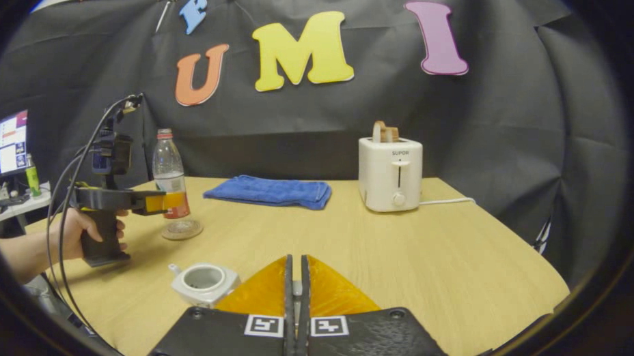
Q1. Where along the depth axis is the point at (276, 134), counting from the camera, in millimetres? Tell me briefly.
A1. In camera coordinates, the point at (276, 134) has a depth of 715 millimetres.

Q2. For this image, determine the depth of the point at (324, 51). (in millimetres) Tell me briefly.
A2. Along the camera's viewing axis, the point at (324, 51) is 599 millimetres out.

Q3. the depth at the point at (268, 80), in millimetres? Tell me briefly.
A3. Along the camera's viewing axis, the point at (268, 80) is 691 millimetres out.

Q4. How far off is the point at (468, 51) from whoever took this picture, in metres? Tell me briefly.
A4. Measured from the camera, the point at (468, 51) is 0.421 metres away.

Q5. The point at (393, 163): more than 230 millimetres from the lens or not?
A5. Yep

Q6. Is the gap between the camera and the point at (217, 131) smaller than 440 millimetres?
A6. Nope

